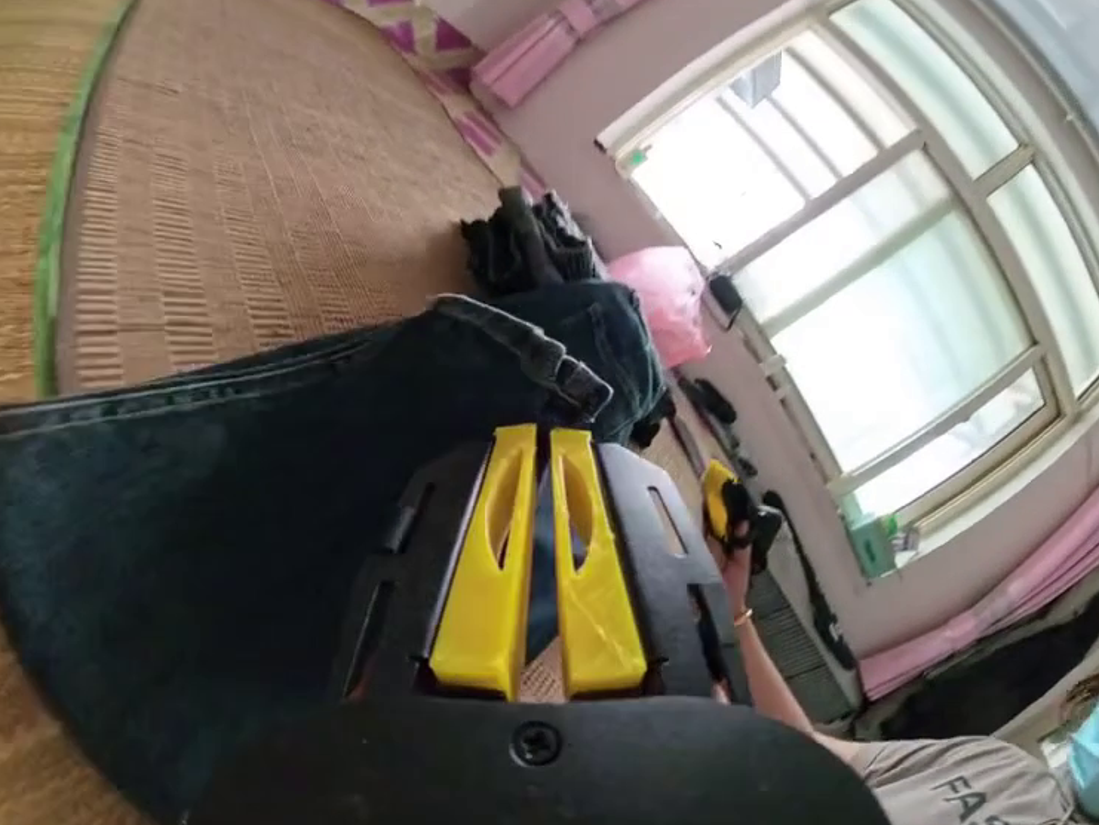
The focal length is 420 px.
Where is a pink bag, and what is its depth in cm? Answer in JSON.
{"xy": [671, 290], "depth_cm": 116.7}
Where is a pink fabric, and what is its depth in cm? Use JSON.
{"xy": [516, 57], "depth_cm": 154.2}
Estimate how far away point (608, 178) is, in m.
1.693
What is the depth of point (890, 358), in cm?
151.6
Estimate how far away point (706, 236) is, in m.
1.745
